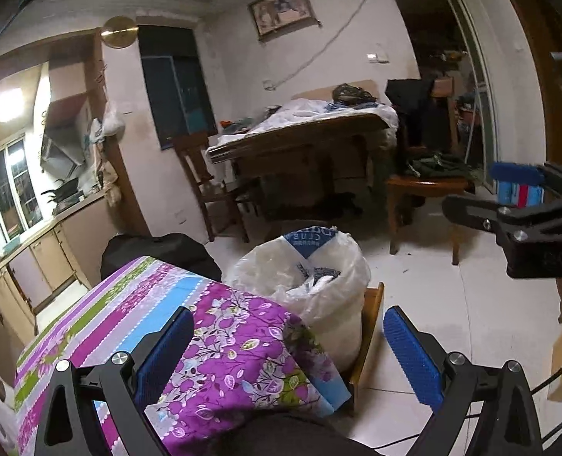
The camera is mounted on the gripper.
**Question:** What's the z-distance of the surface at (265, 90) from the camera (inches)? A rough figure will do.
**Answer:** That's 77 in.

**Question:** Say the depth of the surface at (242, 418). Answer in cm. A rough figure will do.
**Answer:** Maybe 19 cm.

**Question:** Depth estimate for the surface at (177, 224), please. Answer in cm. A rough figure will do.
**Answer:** Estimated at 174 cm.

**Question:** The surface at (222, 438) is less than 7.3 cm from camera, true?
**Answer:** No

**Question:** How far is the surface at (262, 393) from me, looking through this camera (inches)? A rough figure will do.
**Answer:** Roughly 8 in from the viewpoint.

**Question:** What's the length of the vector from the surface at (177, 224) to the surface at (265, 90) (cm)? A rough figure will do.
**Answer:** I get 144 cm.

